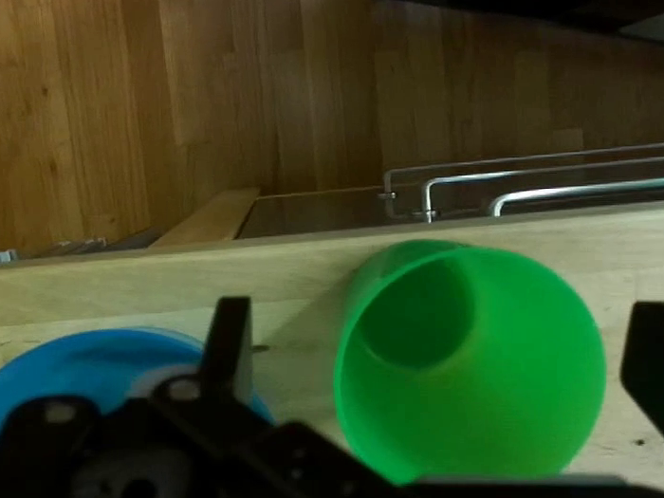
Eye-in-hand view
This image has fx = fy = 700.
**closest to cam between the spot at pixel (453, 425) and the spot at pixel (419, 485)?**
The spot at pixel (419, 485).

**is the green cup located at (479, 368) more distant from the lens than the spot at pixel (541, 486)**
Yep.

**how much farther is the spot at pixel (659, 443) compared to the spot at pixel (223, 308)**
150 mm.

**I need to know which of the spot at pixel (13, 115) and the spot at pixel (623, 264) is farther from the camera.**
The spot at pixel (13, 115).

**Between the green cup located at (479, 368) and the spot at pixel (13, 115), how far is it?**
1052 mm.

